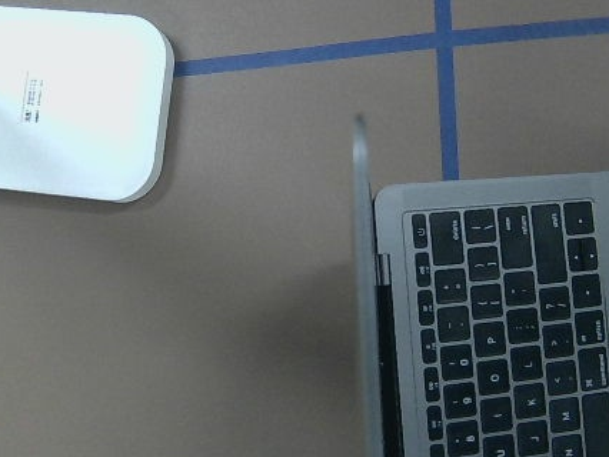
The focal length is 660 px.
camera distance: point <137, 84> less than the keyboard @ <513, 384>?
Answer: no
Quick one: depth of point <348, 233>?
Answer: about 41.2 centimeters
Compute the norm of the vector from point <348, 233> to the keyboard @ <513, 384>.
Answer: about 13.2 centimeters
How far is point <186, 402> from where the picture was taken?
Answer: about 42.6 centimeters
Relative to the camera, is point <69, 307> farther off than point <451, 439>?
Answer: yes
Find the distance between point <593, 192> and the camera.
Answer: about 37.8 centimeters
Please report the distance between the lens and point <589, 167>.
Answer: about 38.5 centimeters
